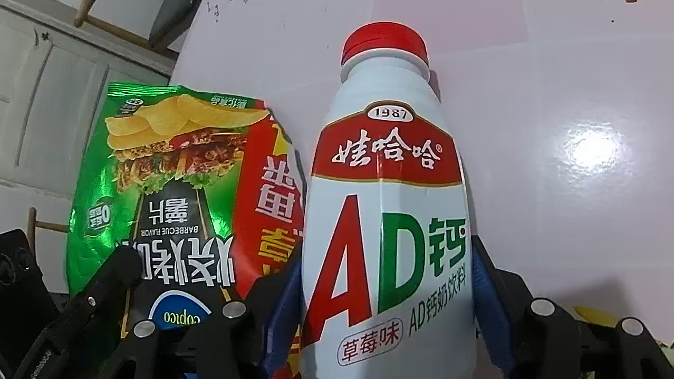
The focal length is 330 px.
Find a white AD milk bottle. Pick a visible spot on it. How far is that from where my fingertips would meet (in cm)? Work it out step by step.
Where the fingertips would meet: at (387, 255), depth ~ 12.9 cm
White AD milk bottle: at (387, 333), depth ~ 8.0 cm
Forward = object depth - fingertip depth = 8.0 - 12.9 = -4.9 cm
Right of the fingertips ~ 0.0 cm
Down from the fingertips ~ 0.9 cm
Distance = sqrt(forward**2 + right**2 + down**2) = sqrt((-4.9)**2 + 0.0**2 + 0.9**2) = 5.0 cm
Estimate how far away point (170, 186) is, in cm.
14.5
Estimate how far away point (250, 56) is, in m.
0.266
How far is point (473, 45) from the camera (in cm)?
16.0
